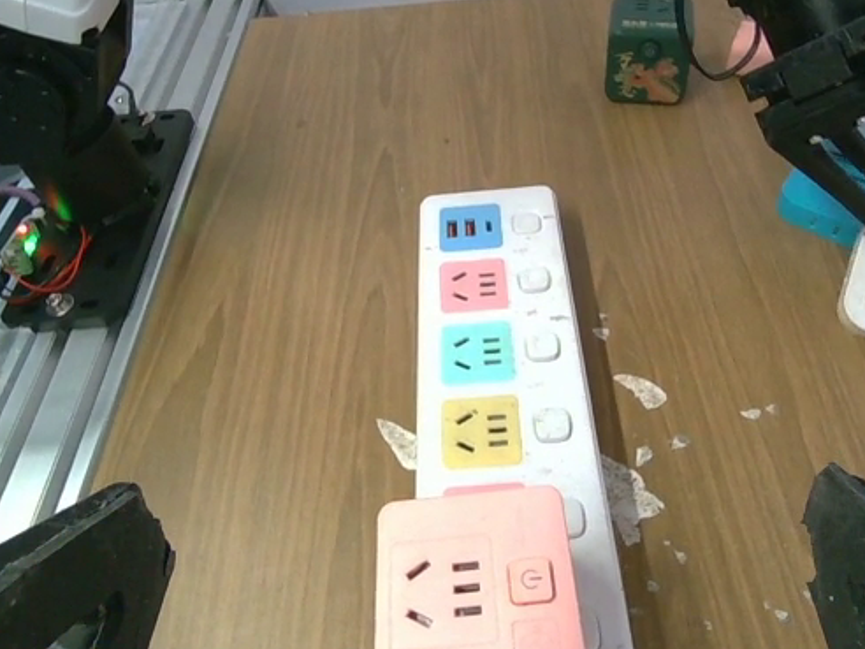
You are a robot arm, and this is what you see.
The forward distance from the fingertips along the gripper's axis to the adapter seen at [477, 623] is 2.4 in.
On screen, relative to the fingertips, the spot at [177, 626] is lower.
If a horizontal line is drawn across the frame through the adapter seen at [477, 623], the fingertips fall above it.
